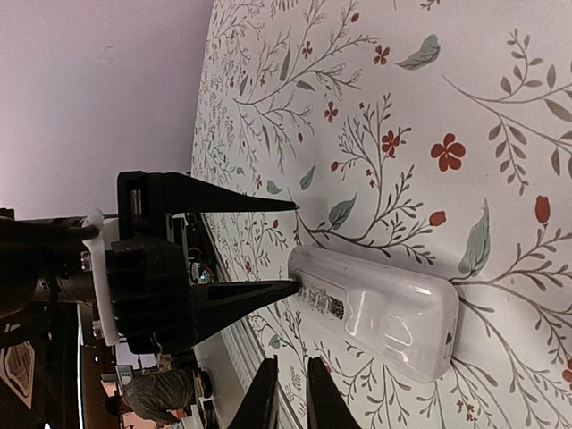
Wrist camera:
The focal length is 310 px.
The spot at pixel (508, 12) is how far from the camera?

around 7.8 centimeters

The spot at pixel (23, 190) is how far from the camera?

around 54.5 centimeters

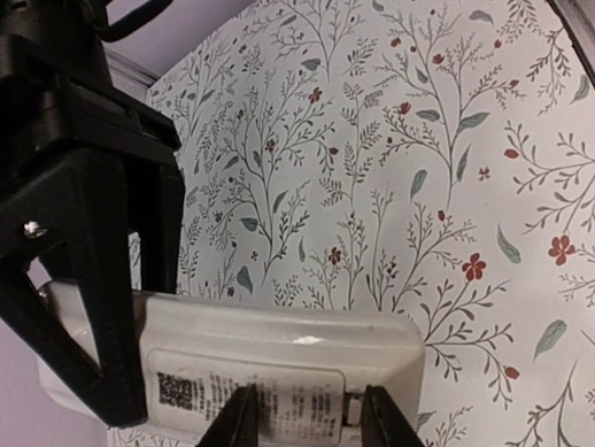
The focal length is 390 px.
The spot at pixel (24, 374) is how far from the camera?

around 49.2 centimeters

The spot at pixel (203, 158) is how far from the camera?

around 52.3 centimeters

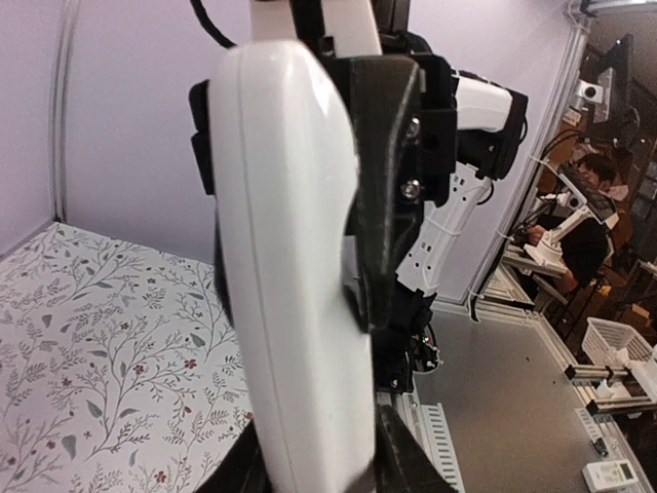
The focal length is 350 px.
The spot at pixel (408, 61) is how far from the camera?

around 9.6 centimeters

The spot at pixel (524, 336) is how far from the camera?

around 73.8 centimeters

